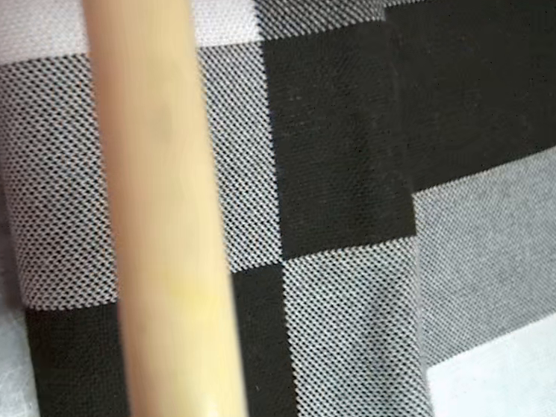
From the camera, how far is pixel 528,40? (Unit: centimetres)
About 28.0 cm.
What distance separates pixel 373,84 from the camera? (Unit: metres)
About 0.208 m.
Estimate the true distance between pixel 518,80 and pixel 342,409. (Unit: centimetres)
About 17.2 cm.
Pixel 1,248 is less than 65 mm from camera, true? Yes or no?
No.
